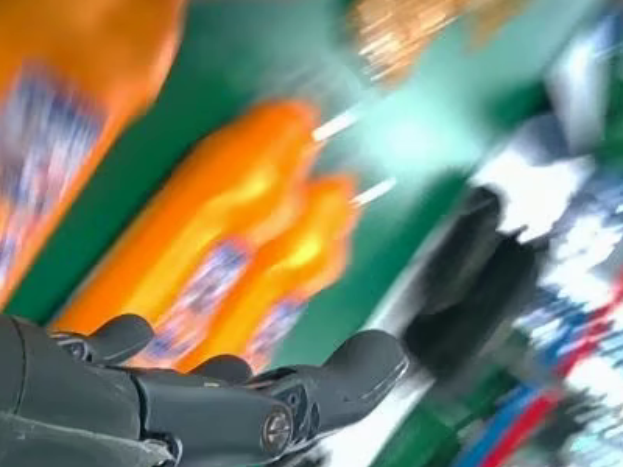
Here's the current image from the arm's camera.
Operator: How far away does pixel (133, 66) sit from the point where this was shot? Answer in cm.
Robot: 28.0 centimetres
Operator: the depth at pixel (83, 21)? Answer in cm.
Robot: 26.2 centimetres
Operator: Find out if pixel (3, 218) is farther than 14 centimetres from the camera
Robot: yes
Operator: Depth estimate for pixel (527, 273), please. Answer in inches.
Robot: 38.4 inches
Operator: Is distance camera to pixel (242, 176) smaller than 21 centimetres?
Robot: no
